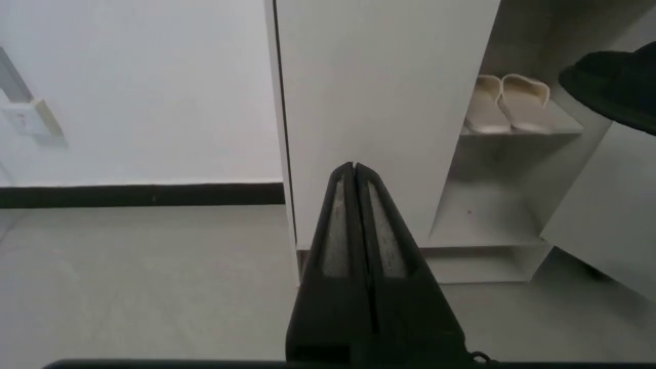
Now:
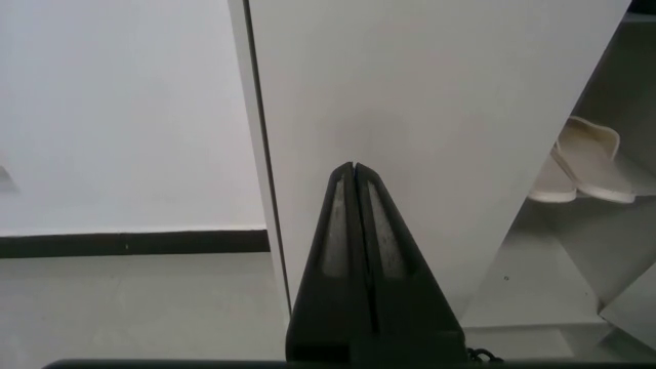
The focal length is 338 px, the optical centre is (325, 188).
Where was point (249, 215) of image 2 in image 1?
[265, 169]
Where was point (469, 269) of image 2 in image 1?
[433, 181]
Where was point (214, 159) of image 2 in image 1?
[235, 117]
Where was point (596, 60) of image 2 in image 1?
[497, 17]
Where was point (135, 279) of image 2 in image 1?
[164, 223]
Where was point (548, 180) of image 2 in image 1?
[492, 119]
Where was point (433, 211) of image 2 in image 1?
[402, 128]
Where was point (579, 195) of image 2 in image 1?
[514, 130]
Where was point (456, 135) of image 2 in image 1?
[414, 68]
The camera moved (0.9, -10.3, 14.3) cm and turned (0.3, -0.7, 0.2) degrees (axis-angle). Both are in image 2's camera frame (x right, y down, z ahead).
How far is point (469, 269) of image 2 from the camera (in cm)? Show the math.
Match in image 1: (433, 181)
Lens distortion: small
With the camera's turn undone = (433, 181) rotated by (-0.3, 0.7, -0.2) degrees = (438, 182)
Disparity in y = 182 - 269 = -87 px
Pixels from centre = 182 - 188 = -6 px
Depth = (focal length * move down - pixels from centre * move ahead) / disparity = (338 * (-10.3) - (-6) * 14.3) / (-87) = (-3481.4 - (-85.8)) / (-87) = -3395.6 / (-87) = 39.0 cm
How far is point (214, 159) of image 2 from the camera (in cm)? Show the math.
Match in image 1: (235, 117)
Lens distortion: small
With the camera's turn undone = (235, 117) rotated by (-0.3, 0.7, -0.2) degrees = (239, 119)
Disparity in y = 119 - 159 = -40 px
Pixels from centre = 119 - 188 = -69 px
Depth = (focal length * move down - pixels from centre * move ahead) / disparity = (338 * (-10.3) - (-69) * 14.3) / (-40) = (-3481.4 - (-986.7)) / (-40) = -2494.7 / (-40) = 62.4 cm
